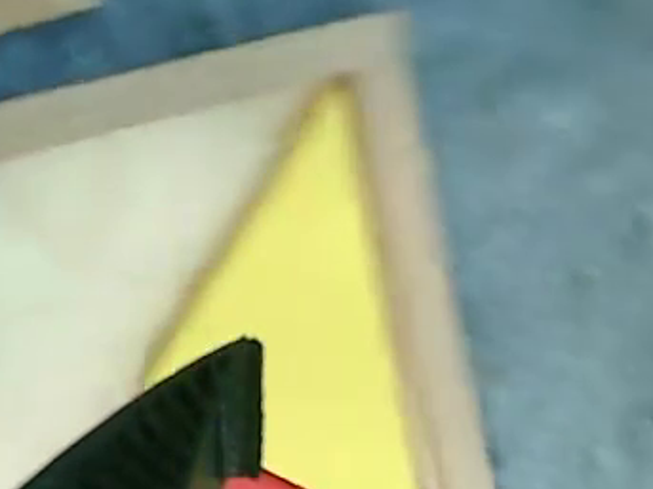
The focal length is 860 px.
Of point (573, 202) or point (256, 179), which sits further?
point (573, 202)

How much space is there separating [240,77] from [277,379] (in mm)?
57

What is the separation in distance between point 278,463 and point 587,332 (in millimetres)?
74

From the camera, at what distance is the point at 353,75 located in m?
0.156

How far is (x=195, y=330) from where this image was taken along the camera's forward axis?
0.158 meters

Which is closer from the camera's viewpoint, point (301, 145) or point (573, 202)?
point (301, 145)

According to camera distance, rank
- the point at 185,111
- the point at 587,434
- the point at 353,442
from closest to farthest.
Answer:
the point at 185,111 → the point at 353,442 → the point at 587,434

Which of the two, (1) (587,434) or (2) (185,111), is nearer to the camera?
(2) (185,111)

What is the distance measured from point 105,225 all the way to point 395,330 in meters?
0.059

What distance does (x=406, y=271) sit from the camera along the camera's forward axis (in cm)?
16.6

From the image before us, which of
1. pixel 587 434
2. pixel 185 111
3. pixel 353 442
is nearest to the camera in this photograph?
pixel 185 111

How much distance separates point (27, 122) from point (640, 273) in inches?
5.15

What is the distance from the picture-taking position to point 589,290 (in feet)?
0.617

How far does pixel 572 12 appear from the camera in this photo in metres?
0.173

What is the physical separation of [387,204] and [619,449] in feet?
0.278

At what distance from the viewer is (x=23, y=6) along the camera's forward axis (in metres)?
0.139

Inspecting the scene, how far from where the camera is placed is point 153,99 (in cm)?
14.8

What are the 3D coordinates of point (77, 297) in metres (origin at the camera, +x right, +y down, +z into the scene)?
(-0.046, 0.010, 0.159)

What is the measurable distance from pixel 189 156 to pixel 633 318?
104 mm

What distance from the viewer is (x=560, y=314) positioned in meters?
0.188

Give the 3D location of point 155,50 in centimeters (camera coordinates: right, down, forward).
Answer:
(-3.1, -3.5, 15.5)

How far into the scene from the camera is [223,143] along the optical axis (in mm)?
159

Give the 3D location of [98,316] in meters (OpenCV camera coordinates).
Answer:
(-0.043, 0.013, 0.160)
